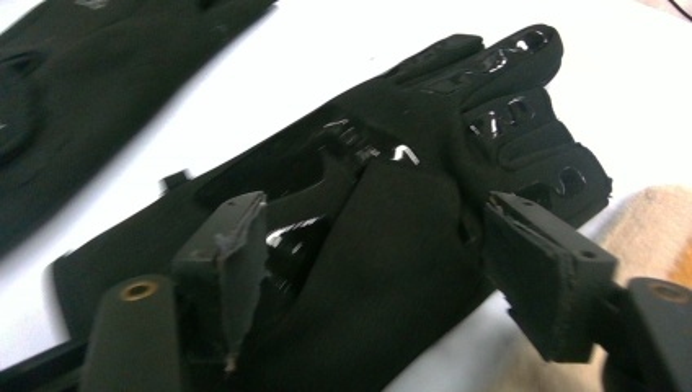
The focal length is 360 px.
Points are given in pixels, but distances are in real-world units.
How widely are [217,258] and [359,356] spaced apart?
0.05 m

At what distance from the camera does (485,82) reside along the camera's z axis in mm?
144

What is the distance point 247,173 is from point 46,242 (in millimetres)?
78

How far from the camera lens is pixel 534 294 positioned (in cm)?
7.1

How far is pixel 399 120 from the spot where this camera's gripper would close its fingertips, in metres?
0.05

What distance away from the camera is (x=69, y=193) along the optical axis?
0.13 meters

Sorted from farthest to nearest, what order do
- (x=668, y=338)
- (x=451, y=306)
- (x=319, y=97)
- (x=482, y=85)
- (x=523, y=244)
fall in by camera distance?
(x=319, y=97) → (x=482, y=85) → (x=451, y=306) → (x=523, y=244) → (x=668, y=338)

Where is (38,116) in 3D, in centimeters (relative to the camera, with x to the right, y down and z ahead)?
(-11.5, -2.9, 13.1)

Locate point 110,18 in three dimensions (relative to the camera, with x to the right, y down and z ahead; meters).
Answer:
(-0.108, -0.081, 0.162)

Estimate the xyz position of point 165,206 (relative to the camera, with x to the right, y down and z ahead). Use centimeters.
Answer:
(-5.9, 0.4, 11.6)

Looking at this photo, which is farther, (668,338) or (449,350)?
(449,350)

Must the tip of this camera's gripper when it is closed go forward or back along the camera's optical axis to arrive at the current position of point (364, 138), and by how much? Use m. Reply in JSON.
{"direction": "forward", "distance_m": 0.025}

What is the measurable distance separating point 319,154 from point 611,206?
10.7cm

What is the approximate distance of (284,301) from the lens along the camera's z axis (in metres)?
0.10

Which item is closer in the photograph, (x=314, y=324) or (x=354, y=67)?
(x=314, y=324)

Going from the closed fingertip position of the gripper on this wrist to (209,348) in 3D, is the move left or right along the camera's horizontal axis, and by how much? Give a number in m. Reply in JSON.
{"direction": "left", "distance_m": 0.034}

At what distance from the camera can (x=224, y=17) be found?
17.5 cm

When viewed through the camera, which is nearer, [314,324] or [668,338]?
[668,338]

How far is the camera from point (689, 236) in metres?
0.12

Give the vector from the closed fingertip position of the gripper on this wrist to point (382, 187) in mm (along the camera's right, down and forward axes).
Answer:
(4, -9, 8)

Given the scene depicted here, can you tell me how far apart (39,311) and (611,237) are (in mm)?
194

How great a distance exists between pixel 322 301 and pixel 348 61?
0.12 m

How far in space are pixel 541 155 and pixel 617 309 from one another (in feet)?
0.24

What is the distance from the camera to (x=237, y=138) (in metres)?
0.15

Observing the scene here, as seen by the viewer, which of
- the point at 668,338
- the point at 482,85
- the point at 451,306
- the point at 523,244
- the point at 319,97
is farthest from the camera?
the point at 319,97

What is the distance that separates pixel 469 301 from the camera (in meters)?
0.10

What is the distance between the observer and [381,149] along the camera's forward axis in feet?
0.43
